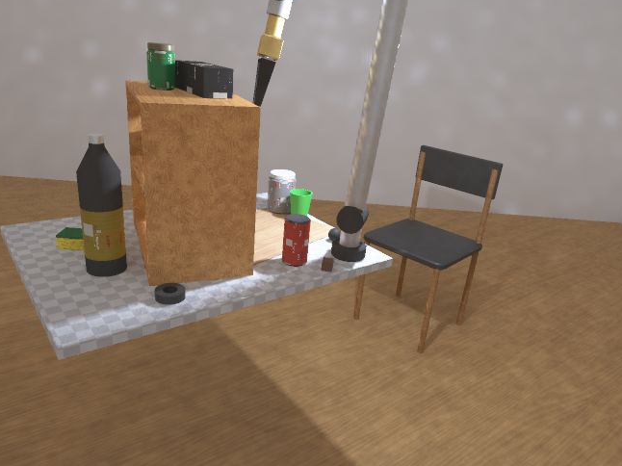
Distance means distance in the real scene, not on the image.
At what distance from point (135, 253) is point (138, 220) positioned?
0.201 metres

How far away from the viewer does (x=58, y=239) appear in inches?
47.84

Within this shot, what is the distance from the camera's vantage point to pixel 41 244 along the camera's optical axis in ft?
4.080

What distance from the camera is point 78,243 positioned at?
1.219m

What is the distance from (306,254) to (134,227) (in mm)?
516

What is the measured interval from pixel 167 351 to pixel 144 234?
0.927m

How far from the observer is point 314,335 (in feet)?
7.553

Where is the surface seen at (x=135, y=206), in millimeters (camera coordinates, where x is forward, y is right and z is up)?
(1393, -497, 74)

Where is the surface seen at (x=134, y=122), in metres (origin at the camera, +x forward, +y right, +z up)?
(1.313, -0.468, 0.291)

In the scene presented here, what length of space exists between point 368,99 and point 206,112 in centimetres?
39.4

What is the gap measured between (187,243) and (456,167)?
5.333 feet

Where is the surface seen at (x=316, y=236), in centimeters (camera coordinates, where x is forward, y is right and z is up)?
(145.0, 1.6, -1.1)

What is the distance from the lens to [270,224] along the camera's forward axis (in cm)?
150.6

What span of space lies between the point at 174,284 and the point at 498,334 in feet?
6.253

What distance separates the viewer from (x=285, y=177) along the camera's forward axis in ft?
5.118

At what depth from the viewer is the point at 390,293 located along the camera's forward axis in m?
2.772

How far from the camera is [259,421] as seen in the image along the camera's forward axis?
175.3 cm

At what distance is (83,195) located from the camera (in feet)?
3.432
